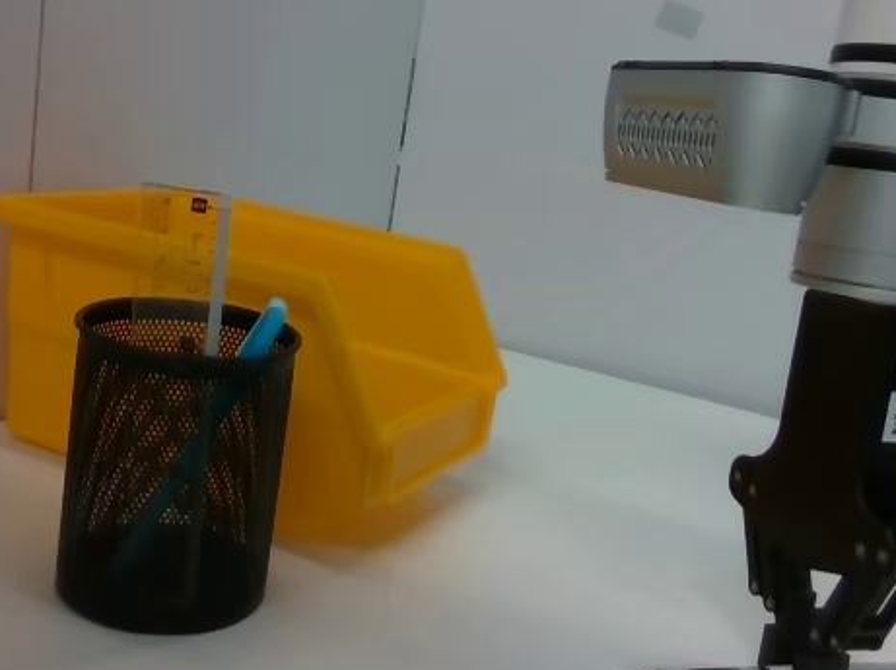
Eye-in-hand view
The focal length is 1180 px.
<question>For the pen holder, is its width over 10 centimeters?</question>
<answer>No.</answer>
<question>How long is the pen holder in reality?</question>
<answer>It's 12.1 centimeters long.</answer>
<question>Give me the depth of the yellow bin.</question>
<answer>The depth is 60.1 centimeters.</answer>
